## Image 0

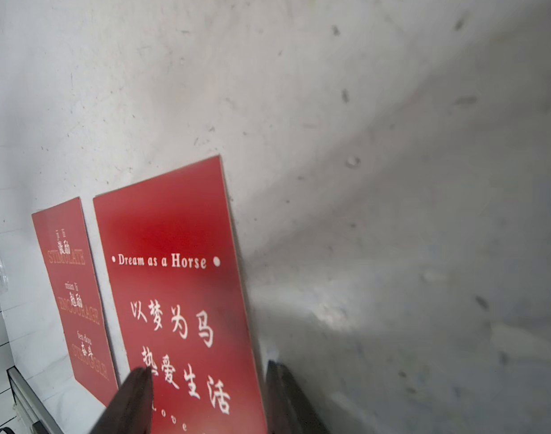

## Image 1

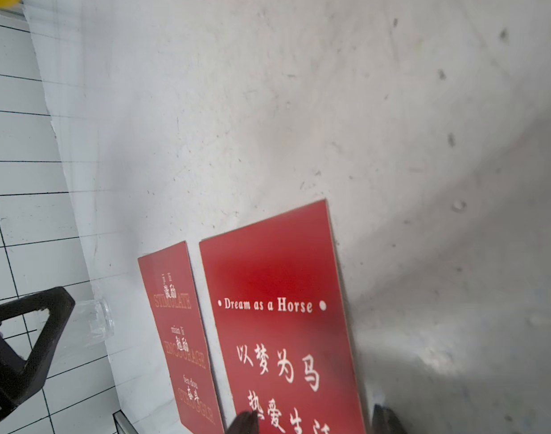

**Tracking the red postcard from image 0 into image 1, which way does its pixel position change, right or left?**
Right.

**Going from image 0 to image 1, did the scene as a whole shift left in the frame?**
No.

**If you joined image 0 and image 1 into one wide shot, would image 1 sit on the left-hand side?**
Yes.

